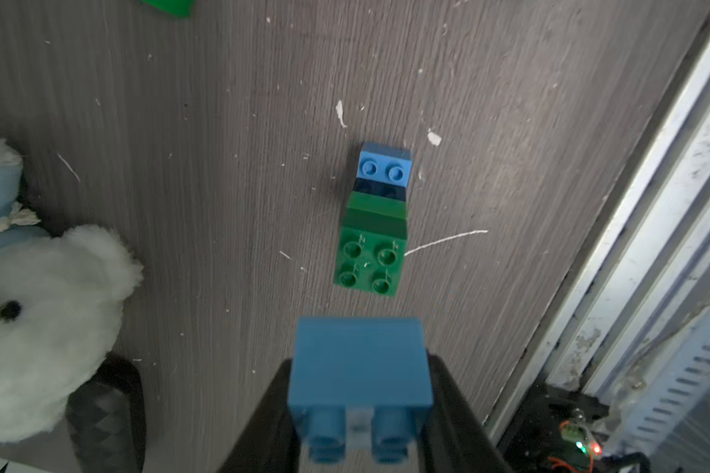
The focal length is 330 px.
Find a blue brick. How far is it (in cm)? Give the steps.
Location: (361, 379)
Opposite edges: (289, 390), (432, 391)
Apparent size = √((432 − 289)² + (391 − 390)²) = 143 px
True size ≈ 3.1 cm
Depth = focal length × true size ÷ apparent size = 330 × 3.1 ÷ 143 = 7.2 cm
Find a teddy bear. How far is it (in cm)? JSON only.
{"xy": [1, 301], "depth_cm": 21.0}
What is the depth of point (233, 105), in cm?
21.7
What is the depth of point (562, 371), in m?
0.26
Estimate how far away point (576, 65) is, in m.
0.19
